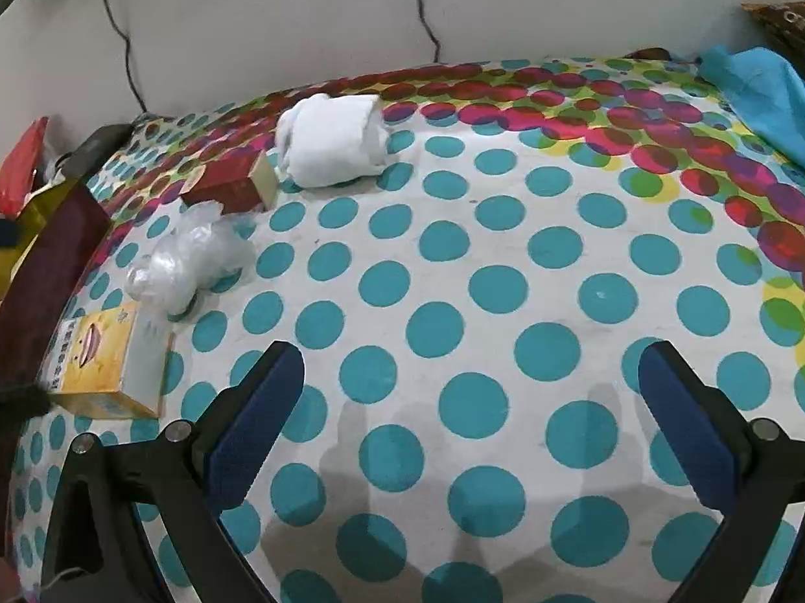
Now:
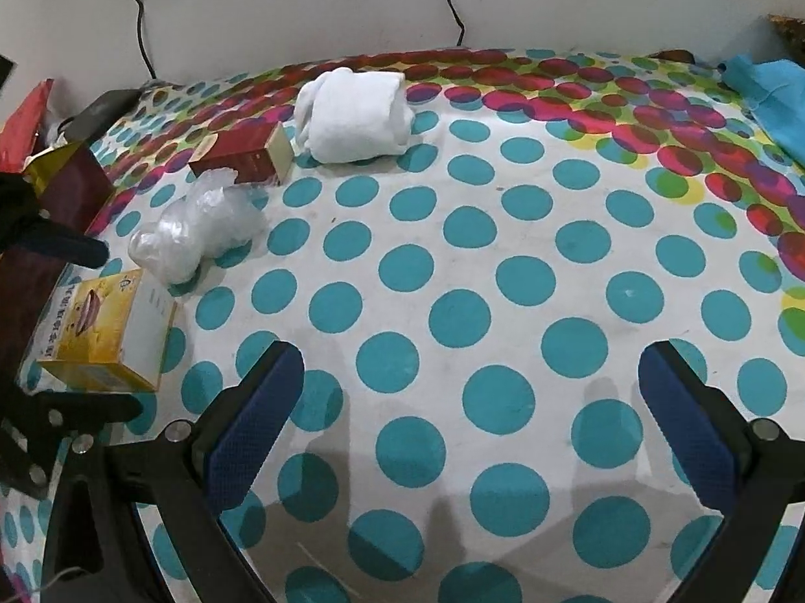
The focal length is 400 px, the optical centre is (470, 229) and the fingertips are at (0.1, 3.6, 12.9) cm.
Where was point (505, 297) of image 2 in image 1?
[478, 306]
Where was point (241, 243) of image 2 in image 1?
[231, 272]
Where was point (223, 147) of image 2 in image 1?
[212, 177]
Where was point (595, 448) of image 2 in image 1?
[570, 449]
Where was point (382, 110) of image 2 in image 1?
[356, 133]
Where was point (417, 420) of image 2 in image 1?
[397, 427]
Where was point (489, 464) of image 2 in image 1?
[466, 467]
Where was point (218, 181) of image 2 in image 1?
[205, 217]
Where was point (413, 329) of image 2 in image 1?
[391, 342]
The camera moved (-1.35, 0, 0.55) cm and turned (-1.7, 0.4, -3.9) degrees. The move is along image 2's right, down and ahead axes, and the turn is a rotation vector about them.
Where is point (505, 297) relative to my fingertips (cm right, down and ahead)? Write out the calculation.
In image 1: (478, 306)
Lens distortion: small
Without the rotation = (478, 306) rotated by (1.7, -0.4, 3.9) degrees = (470, 294)
Shift in x = 470 - 505 = -35 px
Pixels from centre = 470 - 470 = 0 px
Depth = (focal length × move right - pixels from centre × move ahead) / shift = (400 × (-1.35) - 0 × 0.55) / (-35) = (-540 - 0) / (-35) = -540 / (-35) = 15.4 cm
Right of the camera = (x - centre x) × depth / focal length = (505 - 470) × 15.4 / 400 = 1.3 cm
Down from the camera = (y - centre y) × depth / focal length = (297 - 229) × 15.4 / 400 = 2.6 cm
From the fingertips = (right, down, depth) - fingertips = (1.3, 2.6, 15.4) - (0.1, 3.6, 12.9) = (1.2, -1.0, 2.5) cm
Between the fingers? no
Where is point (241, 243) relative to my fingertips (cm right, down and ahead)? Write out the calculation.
In image 1: (231, 272)
Lens distortion: too large to triangulate
Estimated depth ≈ 17.7 cm
Right of the camera ≈ -11.5 cm
Down from the camera ≈ 0.7 cm
From the fingertips = (right, down, depth) - fingertips = (-11.5, 0.7, 17.7) - (0.1, 3.6, 12.9) = (-11.6, -2.9, 4.8) cm
Between the fingers? no
